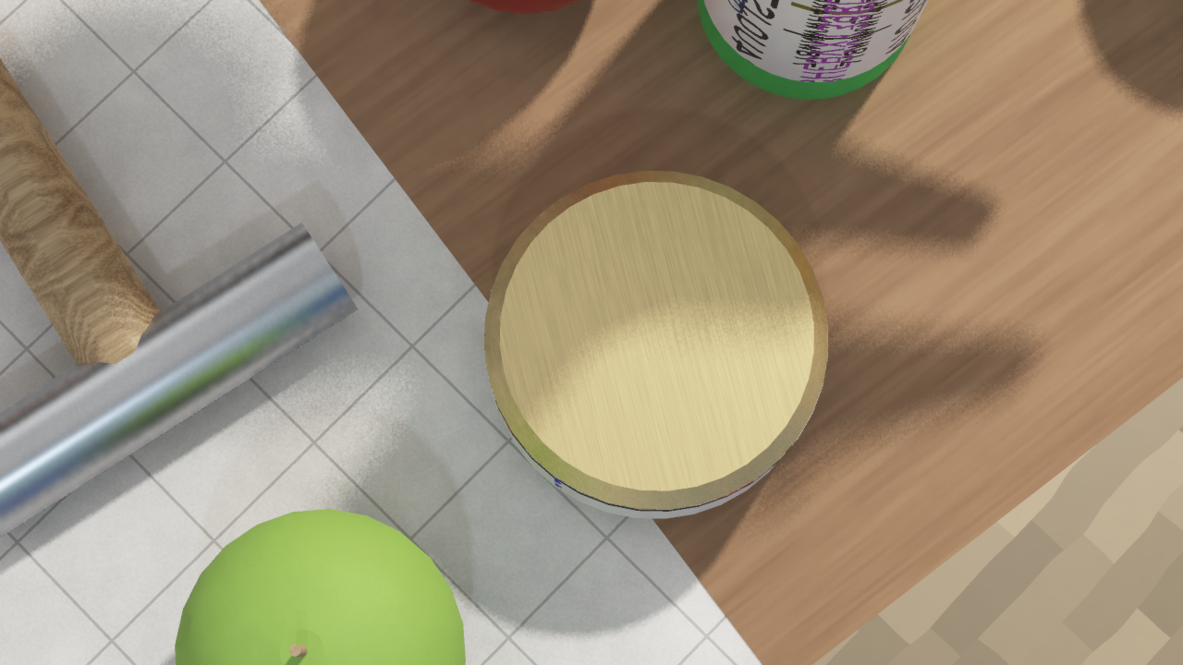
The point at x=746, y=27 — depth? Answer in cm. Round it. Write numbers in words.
Forty-seven centimetres
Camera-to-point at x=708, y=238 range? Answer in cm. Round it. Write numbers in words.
Forty-six centimetres
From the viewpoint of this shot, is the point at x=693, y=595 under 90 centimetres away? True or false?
True
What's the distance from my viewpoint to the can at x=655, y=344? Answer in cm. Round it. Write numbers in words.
Forty-six centimetres
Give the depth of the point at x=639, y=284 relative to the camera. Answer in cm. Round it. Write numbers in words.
Forty-six centimetres
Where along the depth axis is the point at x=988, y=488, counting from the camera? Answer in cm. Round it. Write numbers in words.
Forty-nine centimetres
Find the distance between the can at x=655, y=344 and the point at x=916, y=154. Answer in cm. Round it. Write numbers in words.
Ten centimetres
